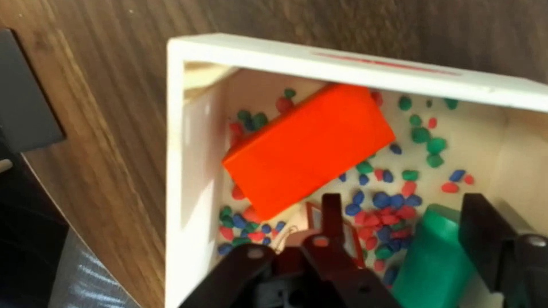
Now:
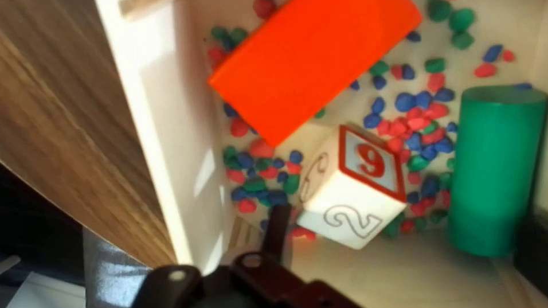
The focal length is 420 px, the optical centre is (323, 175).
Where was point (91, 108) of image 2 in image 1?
[150, 178]
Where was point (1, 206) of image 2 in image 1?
out of view
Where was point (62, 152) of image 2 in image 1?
[113, 209]
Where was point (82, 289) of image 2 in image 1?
out of view
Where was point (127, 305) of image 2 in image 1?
out of view
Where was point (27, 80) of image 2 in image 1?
[105, 148]
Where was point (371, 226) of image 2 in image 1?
out of view
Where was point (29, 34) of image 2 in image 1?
[119, 114]
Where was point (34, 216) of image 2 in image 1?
[8, 245]
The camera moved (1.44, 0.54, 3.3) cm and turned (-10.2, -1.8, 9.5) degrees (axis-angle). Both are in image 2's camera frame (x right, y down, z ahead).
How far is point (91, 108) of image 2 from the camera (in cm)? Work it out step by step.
Same point in image 1: (150, 178)
Lens distortion: small
Corrected for the turn = (150, 178) rotated by (10.2, 1.8, -9.5) degrees = (160, 131)
Disparity in x = 160 - 91 = 69 px
Pixels from centre = 160 - 323 = -163 px
Depth = (focal length * move right - pixels from centre * move ahead) / disparity = (420 * 1.44 - (-163) * 3.3) / 69 = (604.8 - (-537.9)) / 69 = 1142.7 / 69 = 16.6 cm
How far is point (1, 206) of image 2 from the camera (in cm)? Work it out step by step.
Same point in image 1: out of view, so can't triangulate
Depth by eye ~ 142.3 cm
